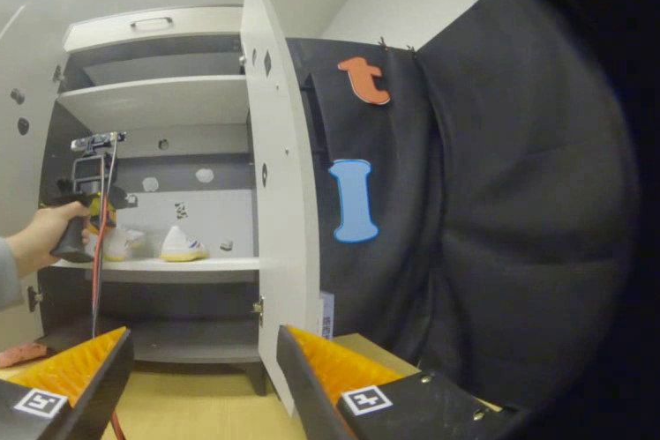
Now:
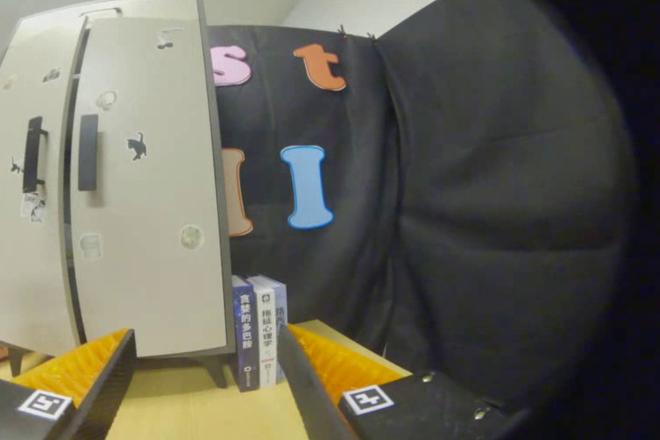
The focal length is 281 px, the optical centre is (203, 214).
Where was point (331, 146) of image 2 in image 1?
[377, 160]
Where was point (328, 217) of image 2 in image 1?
[373, 231]
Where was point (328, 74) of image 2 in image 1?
[372, 87]
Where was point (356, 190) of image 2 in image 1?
[401, 205]
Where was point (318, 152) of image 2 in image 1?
[364, 166]
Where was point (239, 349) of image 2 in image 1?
hidden
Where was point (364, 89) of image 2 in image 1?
[408, 103]
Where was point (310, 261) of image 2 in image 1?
[354, 275]
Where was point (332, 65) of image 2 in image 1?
[375, 78]
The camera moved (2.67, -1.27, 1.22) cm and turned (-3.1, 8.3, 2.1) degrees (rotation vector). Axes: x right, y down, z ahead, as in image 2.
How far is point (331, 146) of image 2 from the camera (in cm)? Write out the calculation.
Match in image 1: (377, 160)
Lens distortion: too large to triangulate
Depth ≈ 93.5 cm
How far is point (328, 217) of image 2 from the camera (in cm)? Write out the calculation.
Match in image 1: (373, 231)
Lens distortion: too large to triangulate
Depth ≈ 91.8 cm
